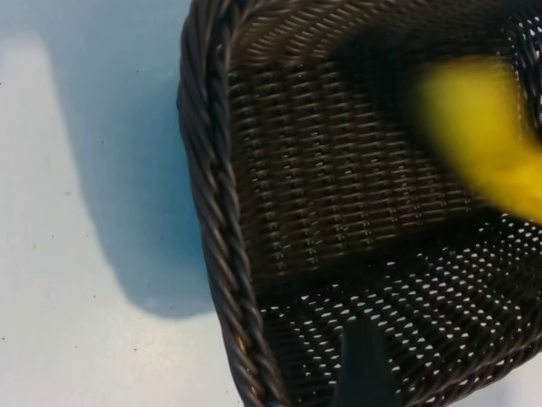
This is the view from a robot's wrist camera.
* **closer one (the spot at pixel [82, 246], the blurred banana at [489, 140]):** The spot at pixel [82, 246].
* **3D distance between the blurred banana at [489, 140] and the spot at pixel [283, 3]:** 14.7 cm.
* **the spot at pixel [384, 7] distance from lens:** 17.7 cm.
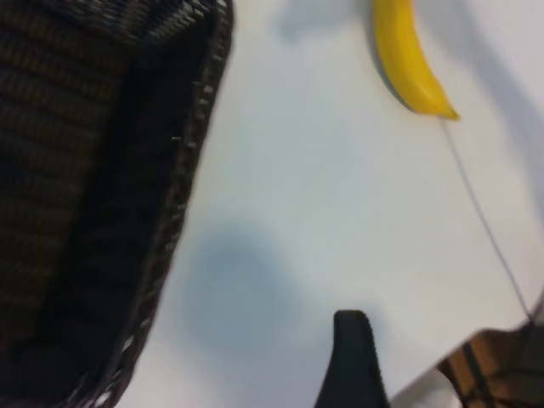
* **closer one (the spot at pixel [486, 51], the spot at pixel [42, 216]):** The spot at pixel [42, 216].
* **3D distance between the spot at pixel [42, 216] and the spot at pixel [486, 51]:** 56.8 cm.
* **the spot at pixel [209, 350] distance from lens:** 32.7 cm.
